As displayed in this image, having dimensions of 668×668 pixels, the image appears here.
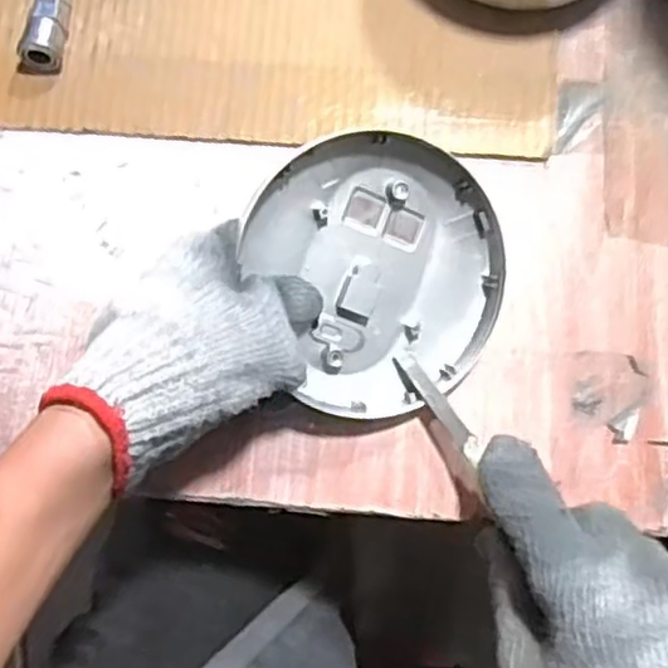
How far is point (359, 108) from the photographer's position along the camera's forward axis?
1.443 ft

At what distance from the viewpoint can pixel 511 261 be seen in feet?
1.428

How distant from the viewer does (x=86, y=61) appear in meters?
0.445

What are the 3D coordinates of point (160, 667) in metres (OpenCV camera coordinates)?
(-0.099, 0.187, 0.471)

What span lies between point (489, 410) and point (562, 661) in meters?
0.129

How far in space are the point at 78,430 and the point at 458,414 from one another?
0.187m

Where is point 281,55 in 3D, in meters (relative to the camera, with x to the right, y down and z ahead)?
(-0.030, -0.157, 0.445)

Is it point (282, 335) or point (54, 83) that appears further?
point (54, 83)

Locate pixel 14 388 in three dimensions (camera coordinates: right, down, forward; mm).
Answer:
(-165, 27, 416)

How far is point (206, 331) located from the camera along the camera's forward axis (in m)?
0.333

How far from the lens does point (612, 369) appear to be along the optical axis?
424 millimetres

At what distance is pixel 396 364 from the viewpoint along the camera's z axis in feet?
1.354

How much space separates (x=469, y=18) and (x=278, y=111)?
0.122 metres

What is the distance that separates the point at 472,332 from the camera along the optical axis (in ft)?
1.379

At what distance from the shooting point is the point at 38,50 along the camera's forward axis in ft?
1.395

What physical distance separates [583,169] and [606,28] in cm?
8.6

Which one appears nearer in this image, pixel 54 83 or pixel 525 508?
pixel 525 508

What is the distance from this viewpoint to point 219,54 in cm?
44.5

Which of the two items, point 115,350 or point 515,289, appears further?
point 515,289

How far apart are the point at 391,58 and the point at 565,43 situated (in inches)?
3.92

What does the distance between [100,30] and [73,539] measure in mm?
281
